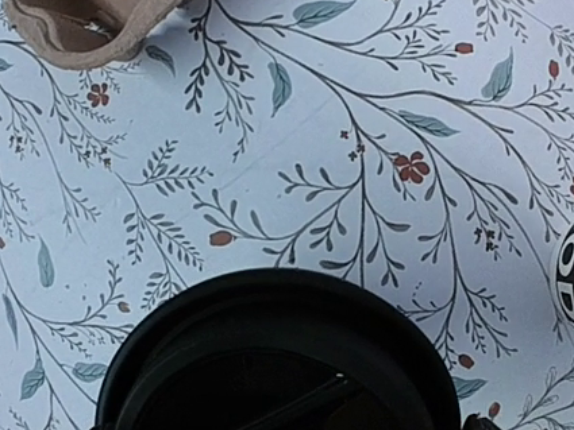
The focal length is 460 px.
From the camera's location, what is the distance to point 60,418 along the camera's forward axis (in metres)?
0.213

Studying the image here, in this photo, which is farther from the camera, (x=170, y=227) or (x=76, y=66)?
(x=170, y=227)

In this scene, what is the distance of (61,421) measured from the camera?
21.3 cm

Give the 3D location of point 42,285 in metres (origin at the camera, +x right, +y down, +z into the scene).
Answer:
(-0.130, 0.037, 0.219)

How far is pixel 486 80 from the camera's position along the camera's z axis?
206mm

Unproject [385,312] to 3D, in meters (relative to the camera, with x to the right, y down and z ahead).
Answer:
(0.021, 0.021, 0.094)

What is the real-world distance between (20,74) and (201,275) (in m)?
0.162

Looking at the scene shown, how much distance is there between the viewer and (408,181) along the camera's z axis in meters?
0.206

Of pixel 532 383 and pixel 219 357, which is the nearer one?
pixel 219 357

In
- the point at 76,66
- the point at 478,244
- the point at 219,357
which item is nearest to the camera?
the point at 219,357

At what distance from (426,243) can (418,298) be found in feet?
0.083

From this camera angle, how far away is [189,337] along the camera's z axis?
89mm

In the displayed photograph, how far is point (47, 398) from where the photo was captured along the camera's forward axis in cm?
21.5

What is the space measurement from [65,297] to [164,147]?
0.093 metres

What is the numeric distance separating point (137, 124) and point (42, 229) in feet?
0.250

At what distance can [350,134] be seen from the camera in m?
0.210

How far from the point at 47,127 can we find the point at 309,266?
0.522 feet

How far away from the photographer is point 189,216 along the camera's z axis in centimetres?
21.4

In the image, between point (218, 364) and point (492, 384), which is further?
point (492, 384)

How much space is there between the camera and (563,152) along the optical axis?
19.9cm

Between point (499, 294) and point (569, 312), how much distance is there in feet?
0.116

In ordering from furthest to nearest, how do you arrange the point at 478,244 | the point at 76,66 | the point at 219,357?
the point at 478,244, the point at 76,66, the point at 219,357

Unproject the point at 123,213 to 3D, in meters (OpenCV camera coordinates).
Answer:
(-0.080, -0.001, 0.218)
